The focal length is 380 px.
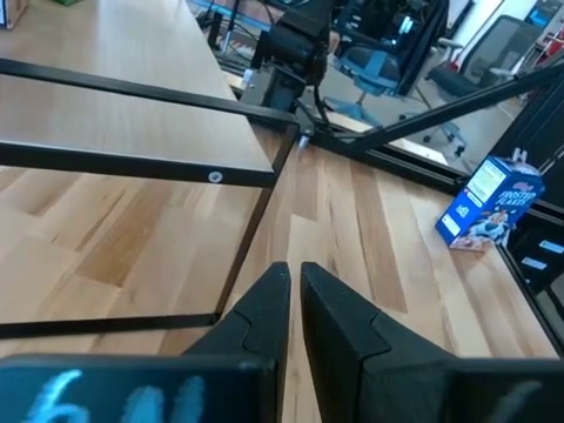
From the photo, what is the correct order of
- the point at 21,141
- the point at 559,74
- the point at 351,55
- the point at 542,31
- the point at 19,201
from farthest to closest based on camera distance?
1. the point at 542,31
2. the point at 351,55
3. the point at 559,74
4. the point at 19,201
5. the point at 21,141

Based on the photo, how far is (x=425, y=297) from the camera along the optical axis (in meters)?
0.420

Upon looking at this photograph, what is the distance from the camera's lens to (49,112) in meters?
0.183

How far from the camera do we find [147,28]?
1.087 ft

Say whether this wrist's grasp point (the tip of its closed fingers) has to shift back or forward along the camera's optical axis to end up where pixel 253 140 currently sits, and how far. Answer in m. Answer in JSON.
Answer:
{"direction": "forward", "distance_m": 0.127}

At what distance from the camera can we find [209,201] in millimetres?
416

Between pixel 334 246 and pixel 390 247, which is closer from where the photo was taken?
pixel 334 246

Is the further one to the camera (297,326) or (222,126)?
(297,326)

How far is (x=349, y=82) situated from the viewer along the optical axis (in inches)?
122.19

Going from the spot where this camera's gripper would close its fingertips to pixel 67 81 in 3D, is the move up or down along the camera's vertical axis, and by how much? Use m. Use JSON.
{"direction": "up", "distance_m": 0.072}

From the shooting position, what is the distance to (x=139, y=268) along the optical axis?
313 mm

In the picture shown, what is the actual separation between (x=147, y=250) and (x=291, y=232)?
0.529ft

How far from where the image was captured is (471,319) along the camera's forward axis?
419 millimetres

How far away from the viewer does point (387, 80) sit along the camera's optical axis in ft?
9.229

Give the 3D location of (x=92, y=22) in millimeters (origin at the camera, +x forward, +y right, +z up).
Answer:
(294, -151, 150)

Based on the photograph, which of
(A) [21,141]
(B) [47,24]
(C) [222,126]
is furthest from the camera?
(B) [47,24]

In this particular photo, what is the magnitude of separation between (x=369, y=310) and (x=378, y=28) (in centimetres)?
215.6

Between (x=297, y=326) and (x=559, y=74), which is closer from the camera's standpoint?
(x=297, y=326)

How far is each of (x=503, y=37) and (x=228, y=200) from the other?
4015 millimetres

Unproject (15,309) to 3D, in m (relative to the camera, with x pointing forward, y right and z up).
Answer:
(0.249, -0.182, -0.067)

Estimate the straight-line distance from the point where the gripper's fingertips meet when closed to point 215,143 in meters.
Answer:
0.129

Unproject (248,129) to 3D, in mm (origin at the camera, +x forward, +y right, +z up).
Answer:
(246, -22, 53)

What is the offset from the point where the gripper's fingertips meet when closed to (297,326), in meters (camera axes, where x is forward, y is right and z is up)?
(0.218, 0.008, -0.078)

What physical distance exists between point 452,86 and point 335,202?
11.648ft

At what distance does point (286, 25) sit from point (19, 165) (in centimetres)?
46.2

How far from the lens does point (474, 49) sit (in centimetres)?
359.7

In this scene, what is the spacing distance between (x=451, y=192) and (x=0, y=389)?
0.699 m
